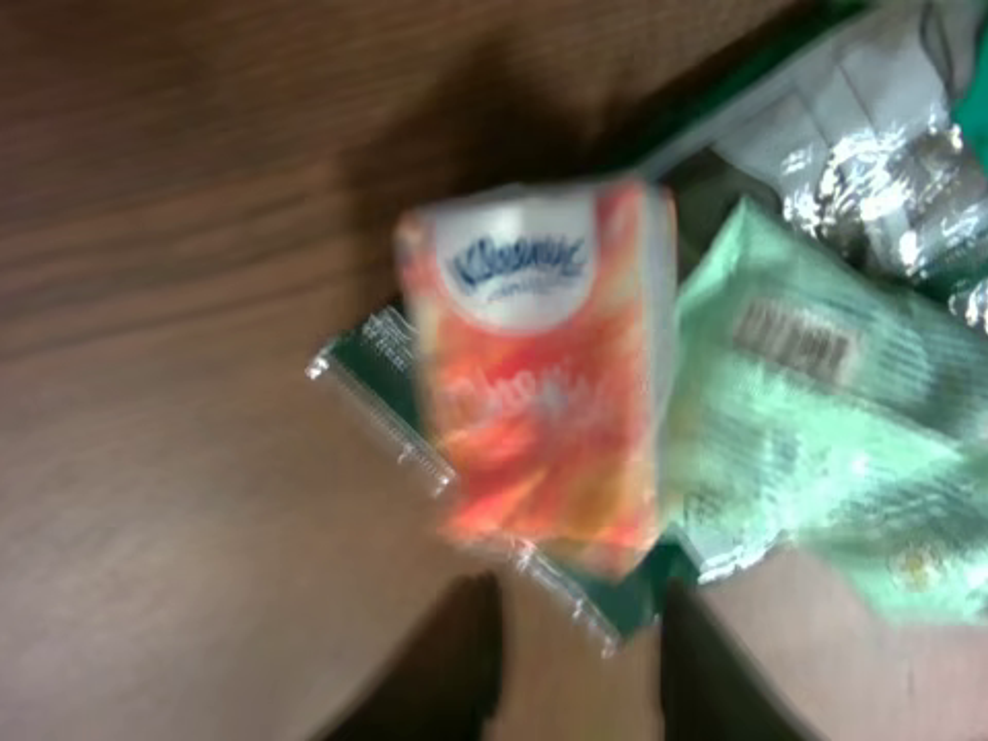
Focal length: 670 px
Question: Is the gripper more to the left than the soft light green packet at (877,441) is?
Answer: yes

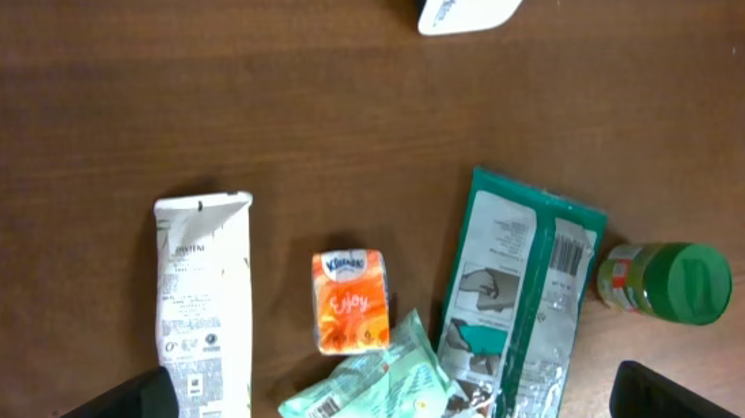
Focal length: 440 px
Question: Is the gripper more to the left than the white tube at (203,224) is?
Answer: no

